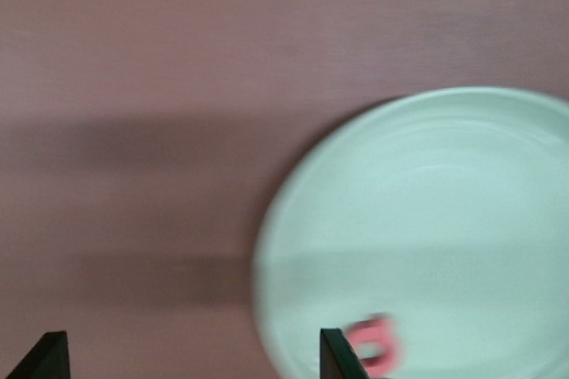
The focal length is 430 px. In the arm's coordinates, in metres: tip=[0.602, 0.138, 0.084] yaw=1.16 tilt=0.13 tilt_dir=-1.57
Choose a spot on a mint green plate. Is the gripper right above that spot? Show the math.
Mint green plate: at (425, 215)
Where the gripper would land: (219, 259)
Error right in the picture ≈ 0.113 m
Error up in the picture ≈ 0.029 m
Picture right, in the arm's axes = (cos(yaw), sin(yaw)) = (cos(1.16), sin(1.16)) = (0.399, 0.917)
Picture up, in the arm's axes = (-sin(yaw), cos(yaw)) = (-0.917, 0.399)
Move = error right × picture right + error up × picture up = 0.113 × (0.399, 0.917) + 0.029 × (-0.917, 0.399) = (0.018, 0.115) m
Target = tip + move = (0.602, 0.138) + (0.018, 0.115) = (0.620, 0.253) m
Distance to move = √(0.018² + 0.115²) = 0.116 m
Lined up (within 0.02 m)? 0.116 ≥ 0.02, so no
